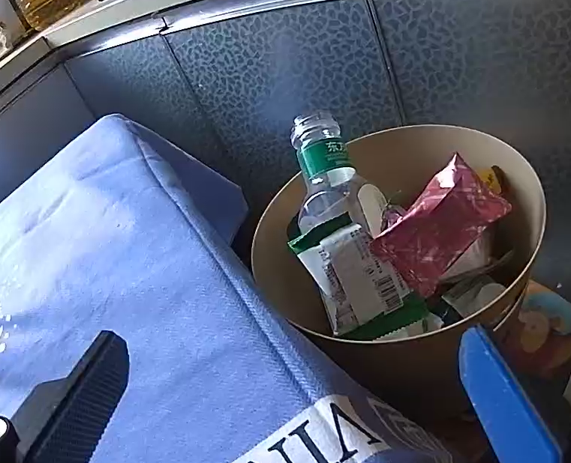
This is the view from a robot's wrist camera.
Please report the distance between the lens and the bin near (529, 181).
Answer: 28.8 centimetres
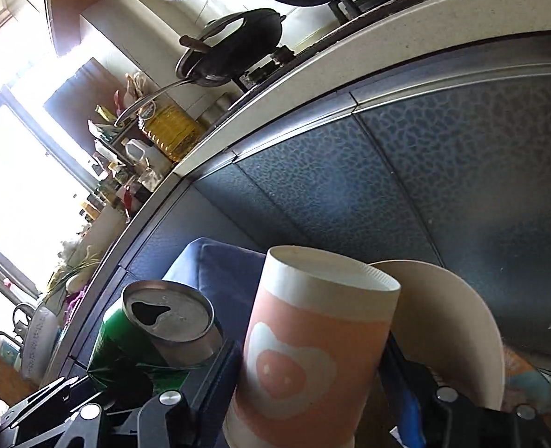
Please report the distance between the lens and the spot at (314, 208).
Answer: 59.4 centimetres
